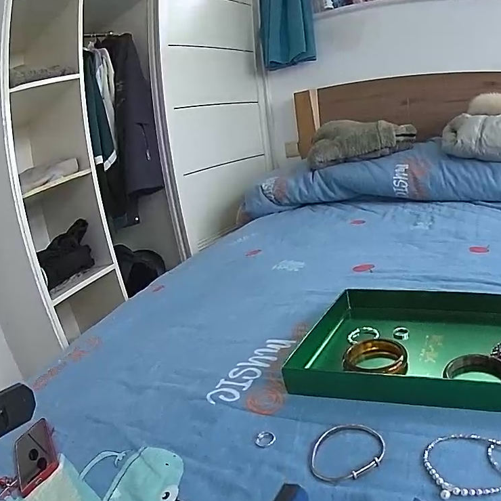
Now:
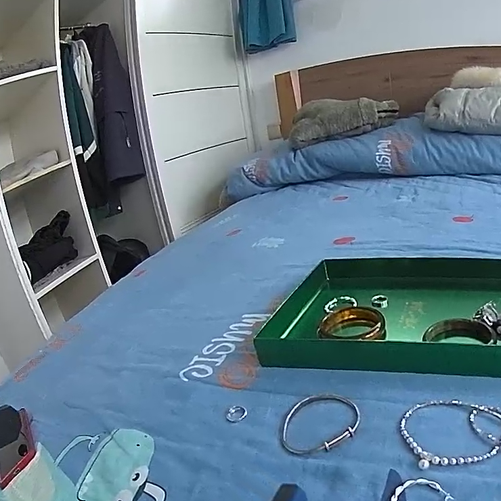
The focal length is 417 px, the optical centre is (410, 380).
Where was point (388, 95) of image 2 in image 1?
[406, 118]
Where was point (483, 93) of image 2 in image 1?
[500, 121]
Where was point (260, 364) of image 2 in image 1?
[287, 391]
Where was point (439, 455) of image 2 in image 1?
[459, 486]
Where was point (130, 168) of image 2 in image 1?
[149, 180]
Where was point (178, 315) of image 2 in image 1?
[201, 336]
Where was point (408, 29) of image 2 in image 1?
[427, 52]
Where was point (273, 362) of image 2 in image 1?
[299, 390]
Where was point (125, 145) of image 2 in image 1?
[145, 157]
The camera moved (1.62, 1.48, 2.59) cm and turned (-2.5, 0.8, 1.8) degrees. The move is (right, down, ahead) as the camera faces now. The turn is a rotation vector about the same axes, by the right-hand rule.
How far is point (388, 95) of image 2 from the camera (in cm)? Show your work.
In image 1: (406, 118)
Lens distortion: too large to triangulate
Estimated depth ≈ 152.0 cm
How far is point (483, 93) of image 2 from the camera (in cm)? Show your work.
In image 1: (500, 121)
Lens distortion: too large to triangulate
Estimated depth ≈ 112.5 cm
